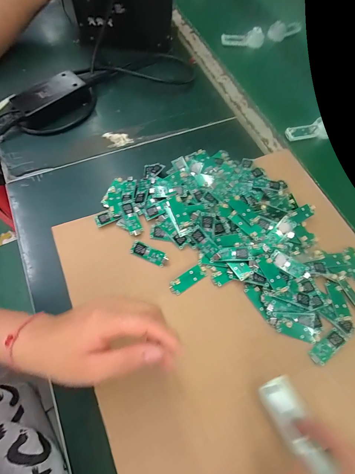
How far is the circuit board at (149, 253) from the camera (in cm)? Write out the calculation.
Opposite edges: (132, 246), (167, 262)
Physical size ~ 5.2 cm
Apparent size = sqrt((167 - 132)**2 + (262 - 246)**2) = 38 px
Focal length ~ 240 px
Distance from the camera = focal length * physical size / apparent size = 240 * 5.2 / 38 = 32.8 cm
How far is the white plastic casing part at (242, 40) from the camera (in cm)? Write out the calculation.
Opposite edges: (222, 45), (264, 35)
Physical size ~ 9.8 cm
Apparent size = sqrt((264 - 222)**2 + (45 - 35)**2) = 43 px
Distance from the camera = focal length * physical size / apparent size = 240 * 9.8 / 43 = 54.7 cm
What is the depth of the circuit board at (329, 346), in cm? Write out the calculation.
Opposite edges: (312, 360), (341, 333)
Physical size ~ 4.7 cm
Apparent size = sqrt((341 - 312)**2 + (360 - 333)**2) = 40 px
Distance from the camera = focal length * physical size / apparent size = 240 * 4.7 / 40 = 28.2 cm
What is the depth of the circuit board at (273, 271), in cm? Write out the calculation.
Opposite edges: (261, 256), (282, 289)
Physical size ~ 4.7 cm
Apparent size = sqrt((282 - 261)**2 + (289 - 256)**2) = 39 px
Distance from the camera = focal length * physical size / apparent size = 240 * 4.7 / 39 = 28.9 cm
